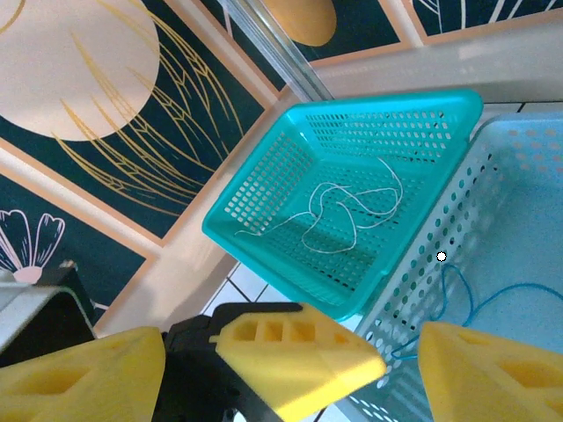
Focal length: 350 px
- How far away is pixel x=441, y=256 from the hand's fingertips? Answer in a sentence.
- The Euclidean distance from the gripper fingertips to pixel x=441, y=256 is 27.6 cm.
